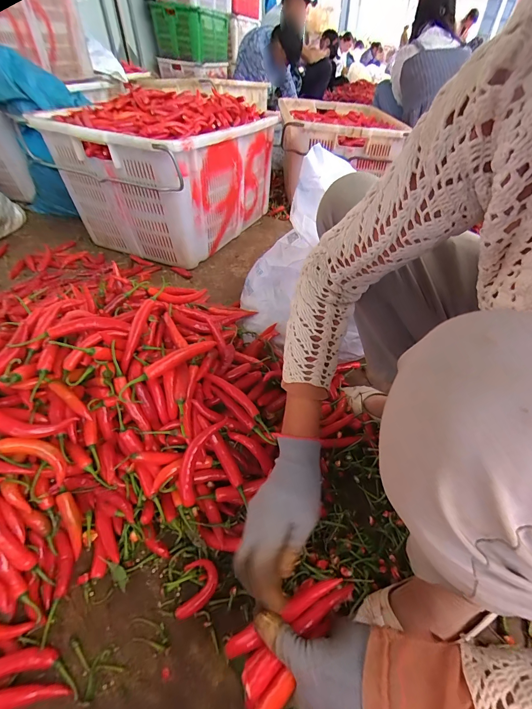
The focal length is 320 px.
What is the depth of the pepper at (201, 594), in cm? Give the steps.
Edges: (200, 558), (186, 618)
Physical size ≈ 8.2 cm
Apparent size = √((200 - 186)² + (618 - 558)²) = 62 px
Depth = focal length × physical size / apparent size = 320 × 8.2 / 62 = 42.3 cm
